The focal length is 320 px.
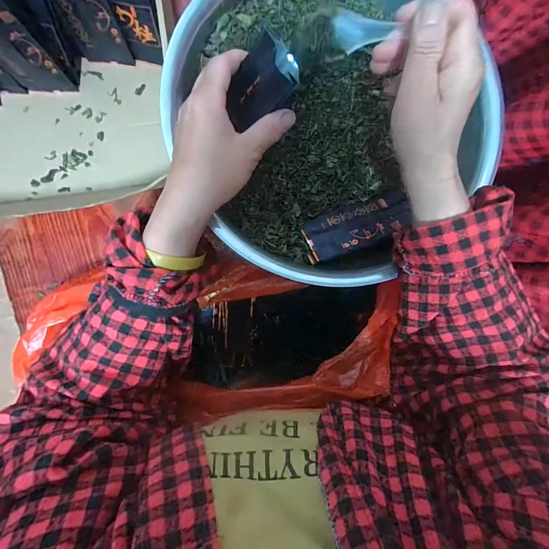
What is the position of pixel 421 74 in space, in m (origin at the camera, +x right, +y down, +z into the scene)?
(0.104, -0.140, 0.211)

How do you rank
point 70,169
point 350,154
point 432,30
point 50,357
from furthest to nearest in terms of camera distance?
point 70,169, point 350,154, point 50,357, point 432,30

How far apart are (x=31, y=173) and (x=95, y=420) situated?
29.0 cm

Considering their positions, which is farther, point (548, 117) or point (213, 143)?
point (548, 117)

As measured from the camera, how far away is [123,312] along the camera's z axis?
274 mm

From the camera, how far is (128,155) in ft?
1.272

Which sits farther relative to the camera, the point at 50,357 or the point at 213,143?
the point at 50,357

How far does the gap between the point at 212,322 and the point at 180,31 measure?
0.301 meters

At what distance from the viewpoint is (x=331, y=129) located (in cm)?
34.9

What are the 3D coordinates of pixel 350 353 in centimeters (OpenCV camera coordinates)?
(8.2, 8.4, 33.7)

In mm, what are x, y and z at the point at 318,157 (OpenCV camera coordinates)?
(52, -137, 359)

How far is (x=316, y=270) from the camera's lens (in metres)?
0.329

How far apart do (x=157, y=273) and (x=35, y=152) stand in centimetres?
26.0

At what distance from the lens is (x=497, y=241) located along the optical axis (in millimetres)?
254

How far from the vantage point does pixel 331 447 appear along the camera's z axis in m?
0.243

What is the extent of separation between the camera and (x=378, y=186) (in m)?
0.359

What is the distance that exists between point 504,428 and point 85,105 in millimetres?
531

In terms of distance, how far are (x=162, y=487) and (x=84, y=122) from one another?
1.285ft

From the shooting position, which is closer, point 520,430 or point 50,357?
point 520,430

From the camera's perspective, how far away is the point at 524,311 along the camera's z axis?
0.275 metres

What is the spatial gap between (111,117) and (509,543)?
0.517 meters

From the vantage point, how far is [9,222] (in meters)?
0.381

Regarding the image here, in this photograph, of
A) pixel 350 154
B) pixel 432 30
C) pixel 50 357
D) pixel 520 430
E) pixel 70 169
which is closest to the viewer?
pixel 432 30
